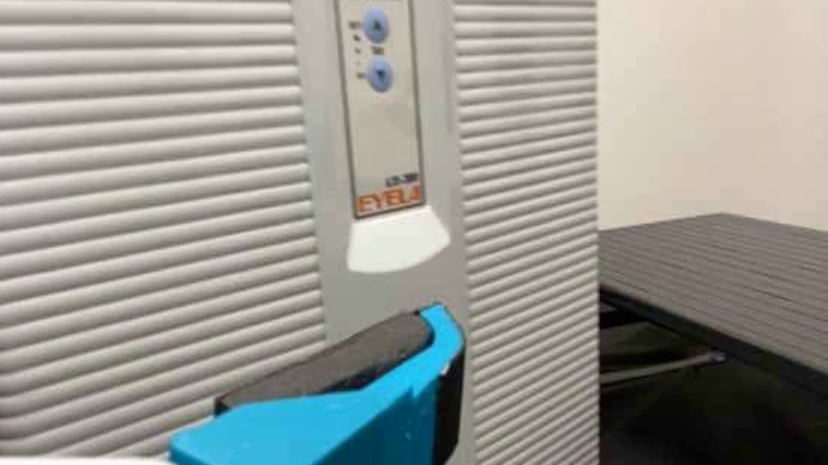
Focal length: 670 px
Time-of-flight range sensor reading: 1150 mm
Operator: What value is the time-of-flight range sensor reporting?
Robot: The time-of-flight range sensor is reporting 1150 mm.
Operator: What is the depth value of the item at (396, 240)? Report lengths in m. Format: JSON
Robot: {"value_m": 0.275}
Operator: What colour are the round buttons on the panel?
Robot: Blue
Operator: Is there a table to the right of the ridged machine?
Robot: Yes, there is.
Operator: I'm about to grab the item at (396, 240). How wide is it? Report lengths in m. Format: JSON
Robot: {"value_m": 0.024}
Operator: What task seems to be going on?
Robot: Possibly reaching toward a lab machine
